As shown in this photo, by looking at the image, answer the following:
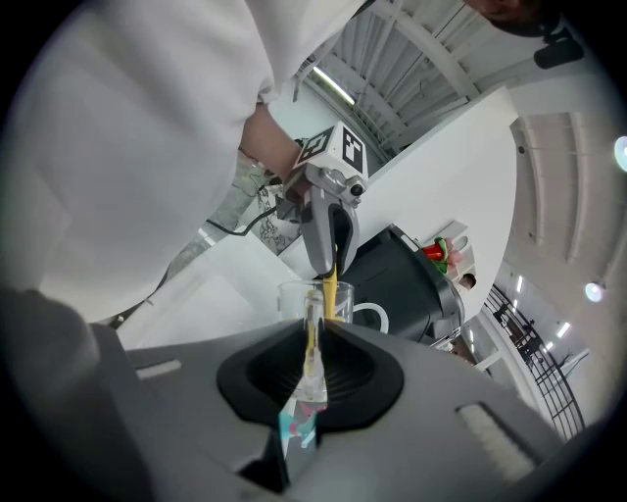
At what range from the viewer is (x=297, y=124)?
10.206 ft

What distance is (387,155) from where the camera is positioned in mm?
3228

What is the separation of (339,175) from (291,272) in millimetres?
585

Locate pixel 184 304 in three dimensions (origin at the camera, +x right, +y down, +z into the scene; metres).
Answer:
(-0.417, 0.182, 0.357)

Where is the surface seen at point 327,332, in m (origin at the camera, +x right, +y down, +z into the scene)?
(0.008, 0.061, 0.096)

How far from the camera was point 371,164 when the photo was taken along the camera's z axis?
343.1 cm

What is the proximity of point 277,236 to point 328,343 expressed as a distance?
1165 millimetres

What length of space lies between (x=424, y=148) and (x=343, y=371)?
0.894 meters

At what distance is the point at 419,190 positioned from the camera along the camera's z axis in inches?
25.67

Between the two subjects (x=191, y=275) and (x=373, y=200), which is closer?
(x=191, y=275)

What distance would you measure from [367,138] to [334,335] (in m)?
4.384

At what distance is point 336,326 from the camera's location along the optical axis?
0.311ft

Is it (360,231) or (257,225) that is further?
(257,225)

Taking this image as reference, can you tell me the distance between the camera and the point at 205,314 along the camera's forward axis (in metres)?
0.413

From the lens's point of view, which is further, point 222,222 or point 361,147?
point 222,222

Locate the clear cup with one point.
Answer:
[295, 303]

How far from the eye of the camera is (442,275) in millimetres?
406

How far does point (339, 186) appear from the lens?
188 mm
